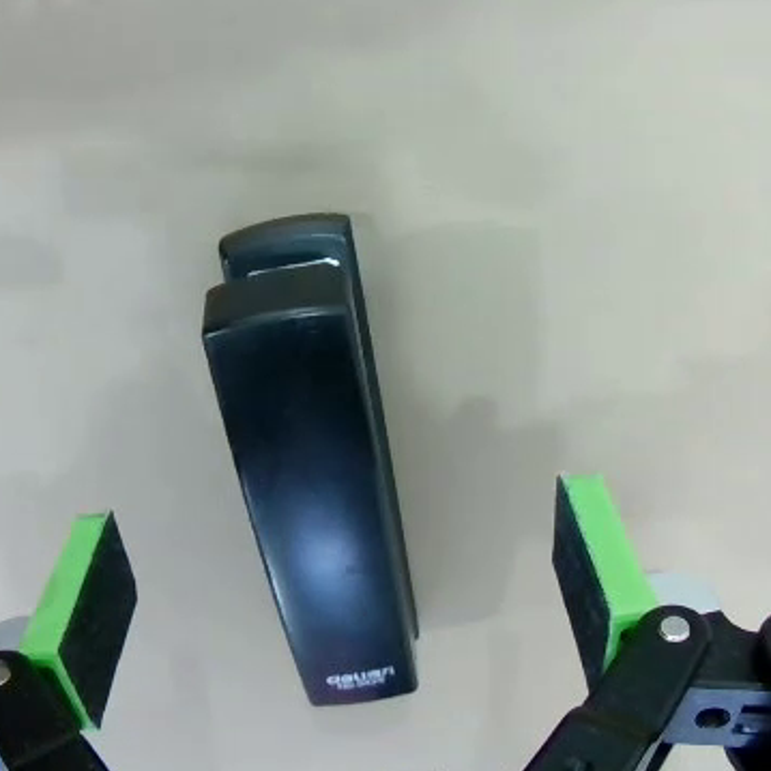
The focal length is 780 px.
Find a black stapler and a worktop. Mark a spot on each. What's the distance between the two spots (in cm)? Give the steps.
Black stapler: pixel (308, 475), depth ≈ 14.4 cm
Worktop: pixel (559, 91), depth ≈ 18.3 cm
Gap in the image plane ≈ 10.7 cm
Depth gap = 18.3 − 14.4 = 3.9 cm
Straight-line distance = √(gap in the image plane² + depth gap²) = √(10.7² + 3.9²) = 11.4 cm
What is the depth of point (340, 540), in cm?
14.9
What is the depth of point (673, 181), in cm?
18.5
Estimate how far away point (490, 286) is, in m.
0.192
